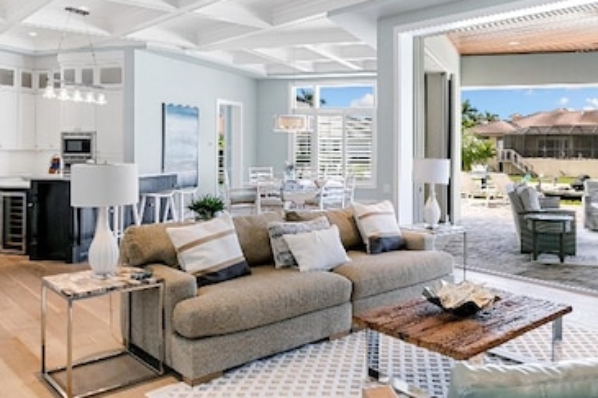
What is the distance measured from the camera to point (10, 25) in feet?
24.9

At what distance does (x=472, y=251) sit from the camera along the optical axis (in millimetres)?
7268

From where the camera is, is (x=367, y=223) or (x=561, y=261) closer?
(x=367, y=223)

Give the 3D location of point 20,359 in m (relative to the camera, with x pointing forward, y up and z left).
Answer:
(4.06, -1.02, 1.78)

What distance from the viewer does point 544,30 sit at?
793 centimetres

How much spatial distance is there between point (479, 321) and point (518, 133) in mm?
10391

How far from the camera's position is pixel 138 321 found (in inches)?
158

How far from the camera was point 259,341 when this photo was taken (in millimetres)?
3741

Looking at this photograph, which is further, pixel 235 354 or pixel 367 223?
pixel 367 223

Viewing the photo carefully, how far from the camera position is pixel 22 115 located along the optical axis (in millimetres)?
10036

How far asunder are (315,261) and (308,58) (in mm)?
6994

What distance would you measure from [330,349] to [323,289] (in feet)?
1.34

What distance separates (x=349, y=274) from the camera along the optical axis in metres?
4.30

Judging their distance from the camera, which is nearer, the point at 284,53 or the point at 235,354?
the point at 235,354

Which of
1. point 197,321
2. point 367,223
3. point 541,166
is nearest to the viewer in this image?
point 197,321

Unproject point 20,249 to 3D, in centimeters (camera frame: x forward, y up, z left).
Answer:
(765, -60, 342)

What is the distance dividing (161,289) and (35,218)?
4.36 meters

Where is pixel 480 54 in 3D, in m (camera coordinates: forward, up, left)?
(10.73, 2.88, -3.64)

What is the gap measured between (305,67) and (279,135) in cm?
185

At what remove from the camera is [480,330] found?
2964 millimetres

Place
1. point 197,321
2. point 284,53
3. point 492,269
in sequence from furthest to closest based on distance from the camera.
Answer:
point 284,53 → point 492,269 → point 197,321

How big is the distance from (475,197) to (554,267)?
22.5ft

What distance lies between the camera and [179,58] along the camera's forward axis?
1013cm
